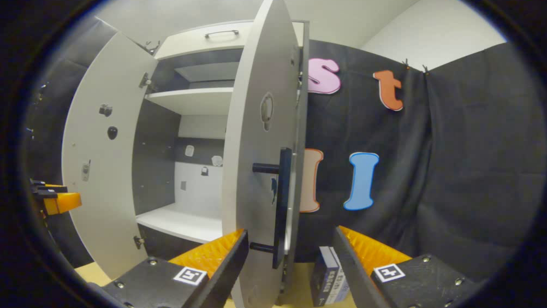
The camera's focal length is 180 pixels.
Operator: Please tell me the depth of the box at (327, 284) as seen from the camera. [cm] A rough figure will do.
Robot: Its depth is about 40 centimeters.
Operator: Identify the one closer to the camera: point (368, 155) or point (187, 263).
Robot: Closer: point (187, 263)
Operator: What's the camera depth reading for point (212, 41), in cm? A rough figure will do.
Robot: Roughly 41 centimeters from the viewpoint.
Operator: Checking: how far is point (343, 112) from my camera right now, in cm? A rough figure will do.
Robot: I'd say 72 centimeters.
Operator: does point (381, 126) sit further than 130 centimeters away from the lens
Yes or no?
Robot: No.
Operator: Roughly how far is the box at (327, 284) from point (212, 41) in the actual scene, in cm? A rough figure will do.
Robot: About 95 centimeters, straight-line.
